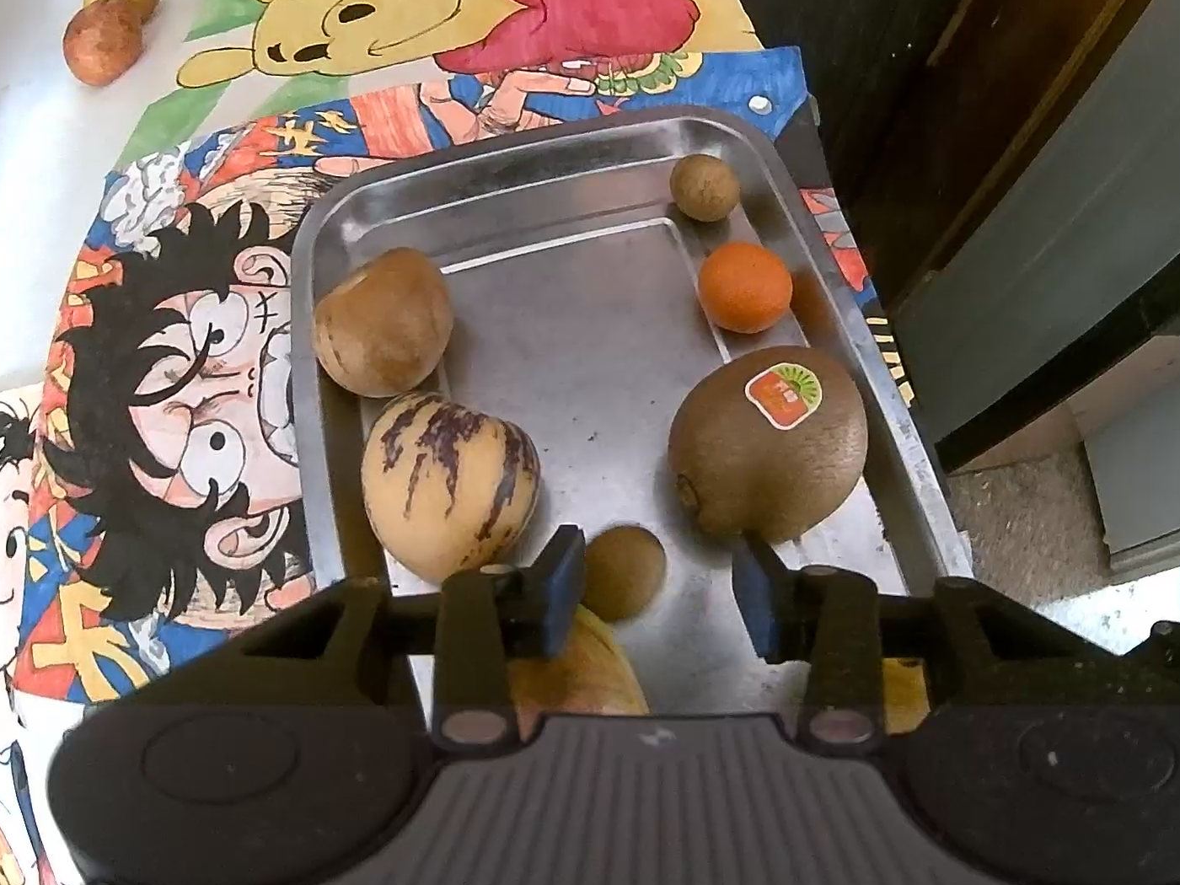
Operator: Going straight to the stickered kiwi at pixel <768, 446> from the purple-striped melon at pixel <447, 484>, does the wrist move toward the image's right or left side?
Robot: right
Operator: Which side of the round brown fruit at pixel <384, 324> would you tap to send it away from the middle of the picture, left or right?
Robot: right
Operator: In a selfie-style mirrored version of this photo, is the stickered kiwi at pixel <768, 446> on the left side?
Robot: yes
